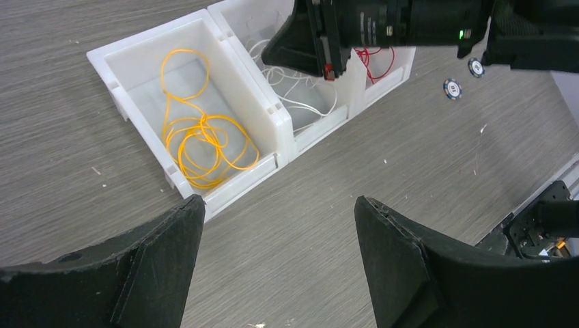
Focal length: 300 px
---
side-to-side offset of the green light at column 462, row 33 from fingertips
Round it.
right by 5 in
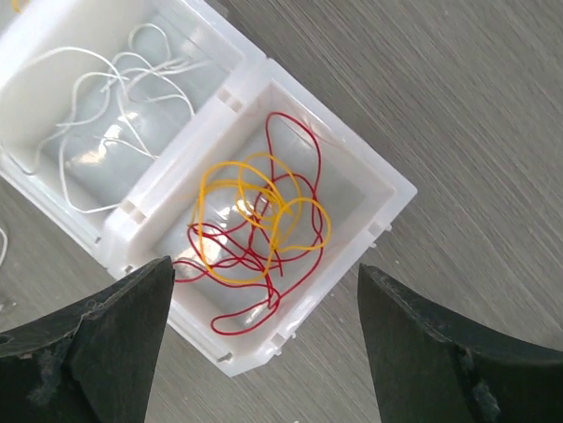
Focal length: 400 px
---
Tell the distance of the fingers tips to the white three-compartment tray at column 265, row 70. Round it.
6 in
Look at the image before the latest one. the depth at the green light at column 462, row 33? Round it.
9 in
